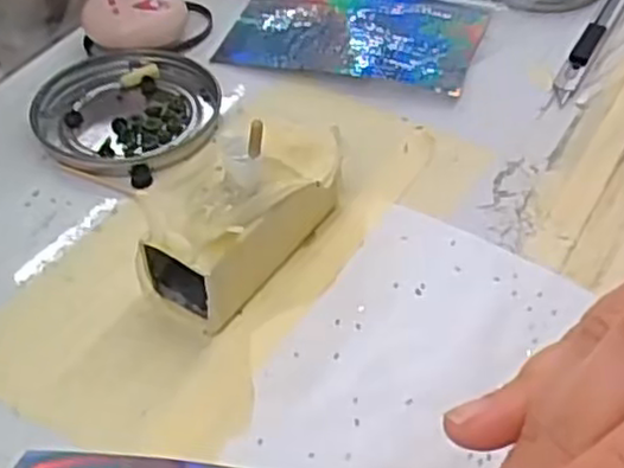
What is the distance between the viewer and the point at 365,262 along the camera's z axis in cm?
30.9

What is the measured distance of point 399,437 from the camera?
258mm

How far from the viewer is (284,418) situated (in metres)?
0.264

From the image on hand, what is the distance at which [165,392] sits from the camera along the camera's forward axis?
27.3cm

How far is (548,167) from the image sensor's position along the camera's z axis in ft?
1.133

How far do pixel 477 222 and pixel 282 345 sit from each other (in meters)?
0.095

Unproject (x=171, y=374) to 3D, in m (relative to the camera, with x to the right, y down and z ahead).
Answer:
(-0.046, 0.046, 0.278)

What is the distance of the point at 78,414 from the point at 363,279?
0.106m

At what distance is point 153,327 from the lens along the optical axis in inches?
11.50

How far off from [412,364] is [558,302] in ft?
0.194

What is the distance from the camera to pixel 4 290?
30.4 cm

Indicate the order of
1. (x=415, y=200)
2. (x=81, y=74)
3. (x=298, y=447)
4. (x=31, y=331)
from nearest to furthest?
1. (x=298, y=447)
2. (x=31, y=331)
3. (x=415, y=200)
4. (x=81, y=74)

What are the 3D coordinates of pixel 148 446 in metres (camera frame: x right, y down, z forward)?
(-0.050, 0.065, 0.259)

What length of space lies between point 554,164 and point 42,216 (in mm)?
211

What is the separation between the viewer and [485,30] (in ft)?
1.365

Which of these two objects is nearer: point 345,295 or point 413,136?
point 345,295

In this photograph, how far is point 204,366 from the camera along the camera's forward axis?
279 mm

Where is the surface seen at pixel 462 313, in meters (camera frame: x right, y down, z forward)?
(0.053, 0.028, 0.292)

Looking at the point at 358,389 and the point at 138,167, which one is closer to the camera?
the point at 358,389

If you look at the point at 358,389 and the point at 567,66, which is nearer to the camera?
the point at 358,389

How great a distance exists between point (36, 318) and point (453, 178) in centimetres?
17.0

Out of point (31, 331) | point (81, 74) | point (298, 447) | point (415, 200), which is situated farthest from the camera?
point (81, 74)

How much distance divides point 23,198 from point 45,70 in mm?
86
